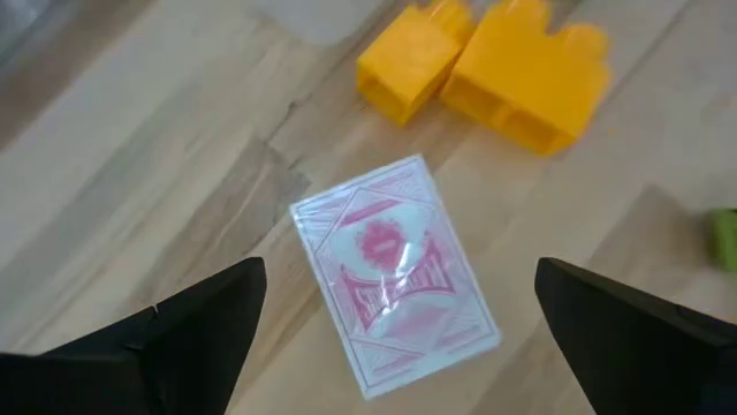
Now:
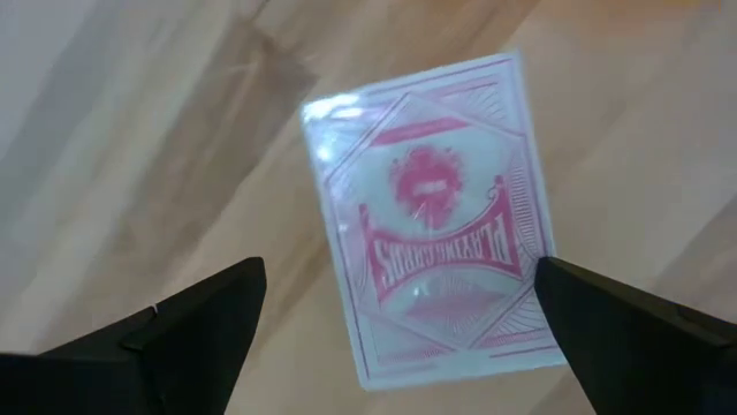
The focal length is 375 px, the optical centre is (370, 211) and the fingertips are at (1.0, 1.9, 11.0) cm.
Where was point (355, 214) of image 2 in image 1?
[338, 273]
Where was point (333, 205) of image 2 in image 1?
[322, 269]
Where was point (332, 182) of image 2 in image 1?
[319, 254]
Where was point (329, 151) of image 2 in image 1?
[314, 234]
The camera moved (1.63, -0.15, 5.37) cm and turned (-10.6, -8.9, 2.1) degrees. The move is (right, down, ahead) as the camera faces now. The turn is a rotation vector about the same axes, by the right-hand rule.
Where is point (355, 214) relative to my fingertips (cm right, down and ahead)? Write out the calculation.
Match in image 1: (338, 273)
Lens distortion: small
Corrected for the turn = (338, 273) rotated by (10.6, 8.9, -2.1) degrees = (398, 203)
Disparity in x = 398 - 355 = 43 px
Pixels from centre = 398 - 370 = 28 px
Depth = (focal length * move right - pixels from centre * move ahead) / disparity = (375 * 1.63 - 28 * 5.37) / 43 = (611.25 - 150.36) / 43 = 460.89 / 43 = 10.7 cm
Right of the camera = (x - centre x) * depth / focal length = (355 - 370) * 10.7 / 375 = -0.4 cm
Down from the camera = (y - centre y) * depth / focal length = (214 - 211) * 10.7 / 375 = 0.1 cm
From the fingertips = (right, down, depth) - fingertips = (-0.4, 0.1, 10.7) - (1.0, 1.9, 11.0) = (-1.4, -1.8, -0.3) cm
Between the fingers? maybe
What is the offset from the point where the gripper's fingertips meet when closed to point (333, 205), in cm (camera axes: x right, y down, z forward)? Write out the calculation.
Match in image 1: (322, 269)
Lens distortion: small
Corrected for the turn = (322, 269) rotated by (10.6, 8.9, -2.1) degrees = (382, 199)
Disparity in x = 382 - 333 = 49 px
Pixels from centre = 382 - 370 = 12 px
Depth = (focal length * move right - pixels from centre * move ahead) / disparity = (375 * 1.63 - 12 * 5.37) / 49 = (611.25 - 64.44) / 49 = 546.81 / 49 = 11.2 cm
Right of the camera = (x - centre x) * depth / focal length = (333 - 370) * 11.2 / 375 = -1.1 cm
Down from the camera = (y - centre y) * depth / focal length = (205 - 211) * 11.2 / 375 = -0.2 cm
From the fingertips = (right, down, depth) - fingertips = (-1.1, -0.2, 11.2) - (1.0, 1.9, 11.0) = (-2.1, -2.1, 0.2) cm
Between the fingers? no
